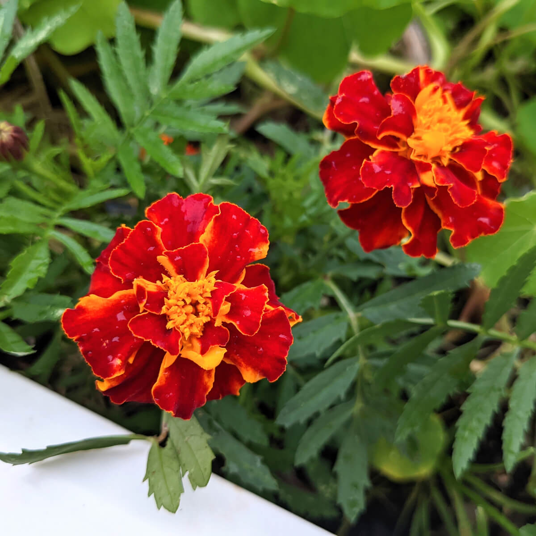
How far off is the orange flower center at 437,125 from whoever took this picture (centimeters)? Number only.
15.7
nearer the camera? the green leaflet at 480,408 or the red marigold bloom at 182,307
red marigold bloom
Checking: how far is the glossy red petal at 103,330 from my camera right now (centimeters)? Number only.
13.9
